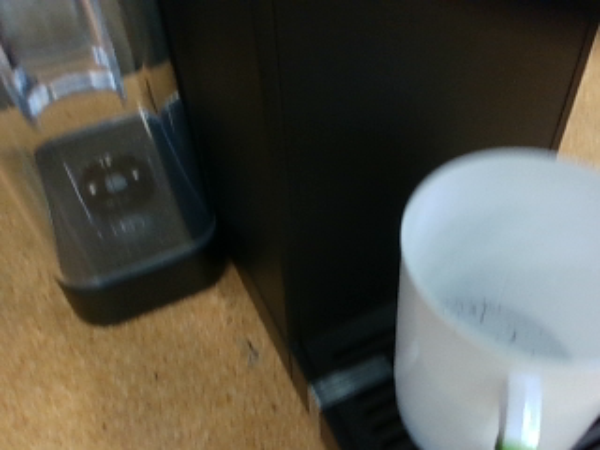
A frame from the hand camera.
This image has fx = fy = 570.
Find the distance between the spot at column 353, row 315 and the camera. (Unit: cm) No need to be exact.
24

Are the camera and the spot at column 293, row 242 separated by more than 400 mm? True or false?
False.

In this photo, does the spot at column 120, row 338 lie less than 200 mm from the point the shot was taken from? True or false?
False.

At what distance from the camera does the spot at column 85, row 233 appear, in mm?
241

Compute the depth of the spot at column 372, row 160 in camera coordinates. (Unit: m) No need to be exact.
0.18

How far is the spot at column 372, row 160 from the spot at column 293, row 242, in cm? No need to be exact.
4

